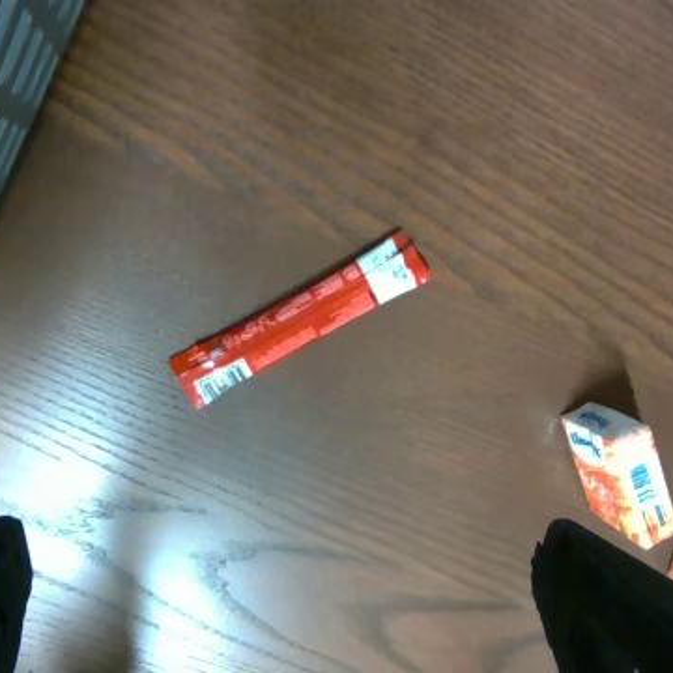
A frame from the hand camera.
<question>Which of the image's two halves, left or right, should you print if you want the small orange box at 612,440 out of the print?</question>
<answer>left</answer>
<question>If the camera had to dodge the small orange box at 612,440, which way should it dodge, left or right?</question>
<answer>left</answer>
